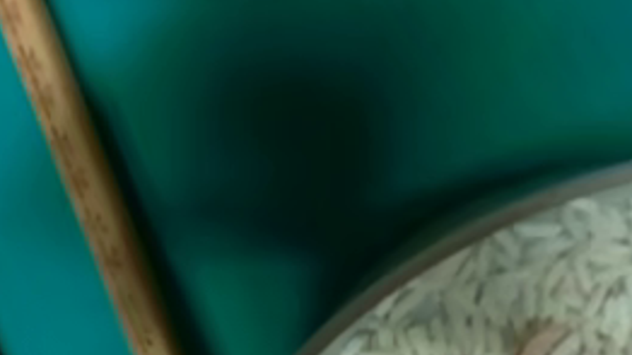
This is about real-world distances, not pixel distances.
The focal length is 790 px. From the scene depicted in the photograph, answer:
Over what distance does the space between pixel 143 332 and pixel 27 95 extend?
0.135ft

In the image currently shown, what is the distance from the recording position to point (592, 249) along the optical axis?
0.113 m

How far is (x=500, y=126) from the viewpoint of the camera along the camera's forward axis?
122mm

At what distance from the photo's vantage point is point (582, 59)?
12.0cm

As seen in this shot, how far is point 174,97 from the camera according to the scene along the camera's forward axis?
12.1cm

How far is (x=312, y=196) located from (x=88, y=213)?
0.035 meters

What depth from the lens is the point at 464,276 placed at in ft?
0.377

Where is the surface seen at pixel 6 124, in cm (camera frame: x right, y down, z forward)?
(-5.0, -0.9, 12.3)

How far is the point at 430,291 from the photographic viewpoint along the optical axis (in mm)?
116

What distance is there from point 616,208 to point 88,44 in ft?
0.261

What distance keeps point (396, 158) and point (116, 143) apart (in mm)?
44

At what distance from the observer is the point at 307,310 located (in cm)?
12.8

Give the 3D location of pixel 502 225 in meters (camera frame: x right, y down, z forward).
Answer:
(0.025, 0.007, 0.113)

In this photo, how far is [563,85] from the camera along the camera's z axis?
12.0 centimetres

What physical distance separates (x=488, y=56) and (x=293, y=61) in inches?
1.11

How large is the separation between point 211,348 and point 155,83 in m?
0.045

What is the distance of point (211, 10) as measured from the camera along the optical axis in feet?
0.390

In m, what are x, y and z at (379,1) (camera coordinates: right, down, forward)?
(0.009, -0.025, 0.118)
